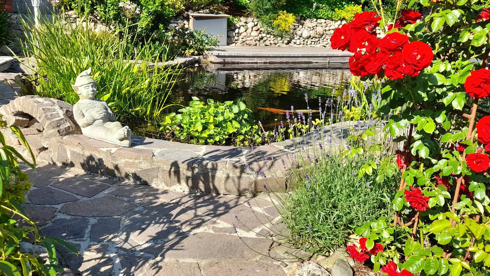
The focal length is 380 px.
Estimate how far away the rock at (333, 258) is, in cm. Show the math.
Opposite edges: (315, 262), (350, 256)
True size ~ 22.1 cm
Apparent size = sqrt((350 - 315)**2 + (262 - 256)**2) = 36 px
Distance from the camera = focal length * true size / apparent size = 380 * 22.1 / 36 = 233.3 cm
